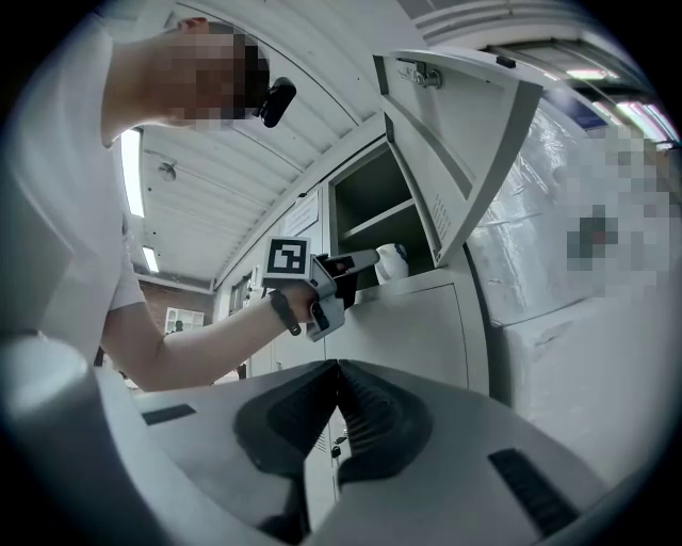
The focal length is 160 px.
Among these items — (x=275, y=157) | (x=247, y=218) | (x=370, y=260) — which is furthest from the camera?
(x=247, y=218)

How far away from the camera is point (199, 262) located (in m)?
2.906

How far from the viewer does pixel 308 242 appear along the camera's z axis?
22.5 cm

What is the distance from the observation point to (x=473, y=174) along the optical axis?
117 mm

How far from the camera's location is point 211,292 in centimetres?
367.2

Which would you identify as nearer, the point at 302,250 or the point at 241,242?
the point at 302,250

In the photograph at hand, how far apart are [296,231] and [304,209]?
97mm

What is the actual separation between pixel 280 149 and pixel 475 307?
70.44 inches

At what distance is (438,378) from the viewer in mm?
203

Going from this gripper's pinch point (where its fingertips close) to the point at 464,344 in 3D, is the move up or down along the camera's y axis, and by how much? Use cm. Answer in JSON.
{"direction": "down", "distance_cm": 5.0}

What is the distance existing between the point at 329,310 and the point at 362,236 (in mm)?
308

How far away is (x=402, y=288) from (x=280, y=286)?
0.678 ft

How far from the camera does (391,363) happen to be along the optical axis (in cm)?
25.8

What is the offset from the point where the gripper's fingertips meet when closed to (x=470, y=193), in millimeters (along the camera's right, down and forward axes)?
(123, -127, 6)

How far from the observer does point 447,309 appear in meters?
0.223

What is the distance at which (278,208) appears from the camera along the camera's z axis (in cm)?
172.0

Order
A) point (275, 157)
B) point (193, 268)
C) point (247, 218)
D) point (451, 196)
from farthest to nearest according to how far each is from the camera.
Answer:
point (193, 268), point (247, 218), point (275, 157), point (451, 196)

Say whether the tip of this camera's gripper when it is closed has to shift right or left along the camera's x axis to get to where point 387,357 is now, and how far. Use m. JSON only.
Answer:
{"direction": "right", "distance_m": 0.090}

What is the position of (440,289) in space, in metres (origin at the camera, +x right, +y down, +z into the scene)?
(0.161, 0.022, 0.237)

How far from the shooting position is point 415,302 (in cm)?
26.0

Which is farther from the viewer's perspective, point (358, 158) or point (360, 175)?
point (360, 175)

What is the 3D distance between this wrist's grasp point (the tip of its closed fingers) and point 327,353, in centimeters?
28.4

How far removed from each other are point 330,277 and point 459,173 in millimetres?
203

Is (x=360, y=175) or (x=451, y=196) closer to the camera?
(x=451, y=196)

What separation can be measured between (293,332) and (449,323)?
0.236 metres

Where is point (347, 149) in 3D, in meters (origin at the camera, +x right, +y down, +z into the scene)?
(0.056, -1.068, 1.160)

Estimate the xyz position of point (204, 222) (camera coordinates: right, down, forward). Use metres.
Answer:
(-2.040, -0.795, 1.901)
